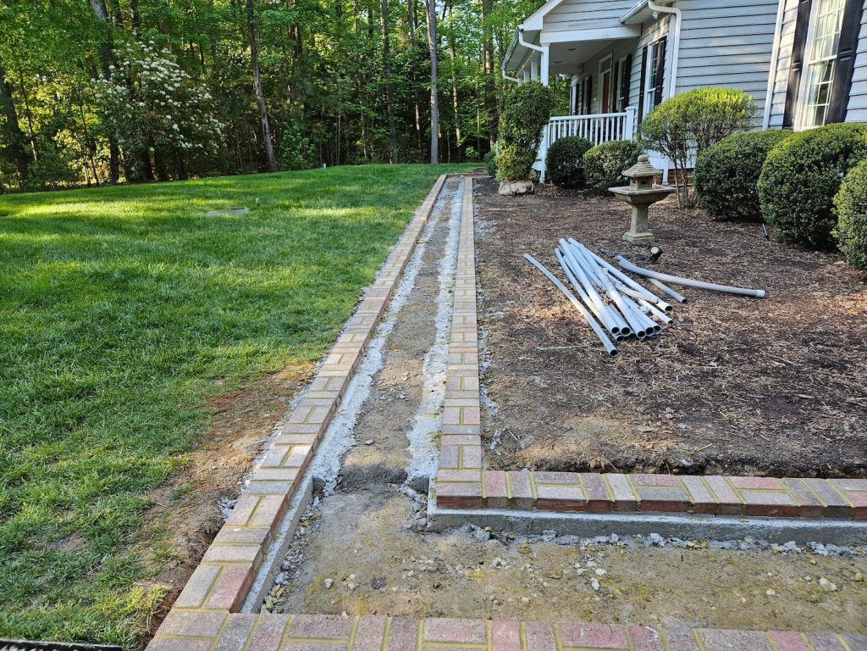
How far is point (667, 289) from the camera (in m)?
4.25
